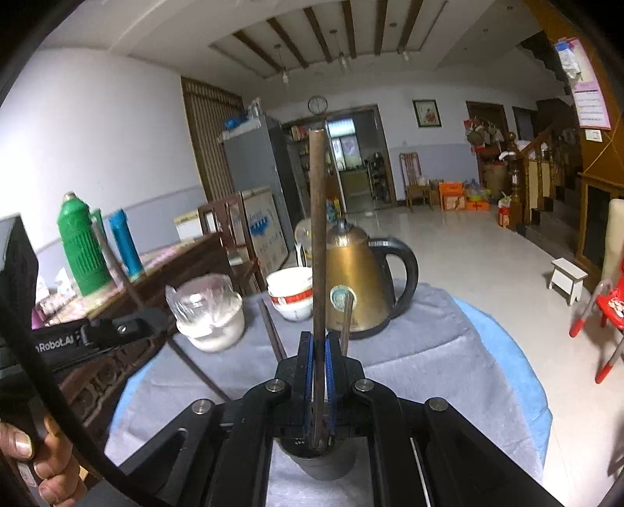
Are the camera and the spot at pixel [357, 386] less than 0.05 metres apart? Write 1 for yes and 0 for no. 0
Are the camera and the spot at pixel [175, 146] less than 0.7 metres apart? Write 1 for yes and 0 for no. 0
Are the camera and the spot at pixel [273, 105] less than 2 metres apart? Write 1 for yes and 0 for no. 0
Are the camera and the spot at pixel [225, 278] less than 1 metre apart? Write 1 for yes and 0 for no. 1
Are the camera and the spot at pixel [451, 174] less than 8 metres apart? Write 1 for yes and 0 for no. 1
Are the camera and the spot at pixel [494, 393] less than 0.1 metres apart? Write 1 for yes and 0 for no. 0
